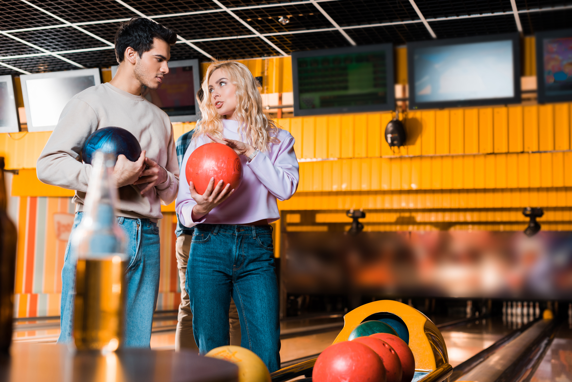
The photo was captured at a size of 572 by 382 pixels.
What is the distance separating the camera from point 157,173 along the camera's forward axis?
166cm

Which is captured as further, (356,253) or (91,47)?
(356,253)

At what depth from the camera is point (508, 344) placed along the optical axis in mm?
6148

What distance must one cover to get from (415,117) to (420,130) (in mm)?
137

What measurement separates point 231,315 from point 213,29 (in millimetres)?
2602

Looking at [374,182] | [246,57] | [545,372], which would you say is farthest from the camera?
[374,182]

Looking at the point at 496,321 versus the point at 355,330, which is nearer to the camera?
the point at 355,330

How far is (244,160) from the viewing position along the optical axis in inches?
72.9

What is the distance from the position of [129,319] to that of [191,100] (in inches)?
152

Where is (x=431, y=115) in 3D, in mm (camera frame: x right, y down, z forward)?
(1404, -725, 5305)

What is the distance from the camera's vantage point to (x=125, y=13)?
4.38m

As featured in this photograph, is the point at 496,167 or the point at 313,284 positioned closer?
the point at 496,167

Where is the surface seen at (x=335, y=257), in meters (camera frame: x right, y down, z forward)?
(0.97, 1.32, 10.89)

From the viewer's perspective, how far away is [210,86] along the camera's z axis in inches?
75.7

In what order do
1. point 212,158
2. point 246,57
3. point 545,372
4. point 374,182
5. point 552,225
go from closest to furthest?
point 212,158, point 545,372, point 246,57, point 374,182, point 552,225

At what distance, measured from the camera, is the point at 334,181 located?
6754mm

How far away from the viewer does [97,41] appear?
16.1ft

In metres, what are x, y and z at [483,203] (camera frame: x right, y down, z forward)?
(2.73, 0.17, 7.59)

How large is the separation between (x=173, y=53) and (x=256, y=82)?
11.1 feet

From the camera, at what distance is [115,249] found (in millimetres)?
675

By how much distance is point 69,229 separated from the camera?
8.75 m

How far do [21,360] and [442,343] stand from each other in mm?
1815

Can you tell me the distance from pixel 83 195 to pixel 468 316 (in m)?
10.4
